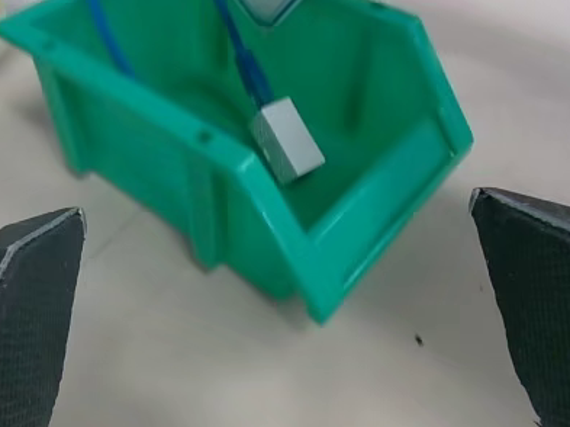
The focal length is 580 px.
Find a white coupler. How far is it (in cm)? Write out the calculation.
Position in the image: (285, 143)
Edge pixels: (264, 105), (304, 174)
Apparent size = sqrt((304 - 264)**2 + (174 - 105)**2) = 80 px
Physical size ~ 3.3 cm
Depth = focal length * physical size / apparent size = 580 * 3.3 / 80 = 23.9 cm
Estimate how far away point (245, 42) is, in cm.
26.3
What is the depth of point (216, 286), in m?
0.223
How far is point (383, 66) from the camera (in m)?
0.227
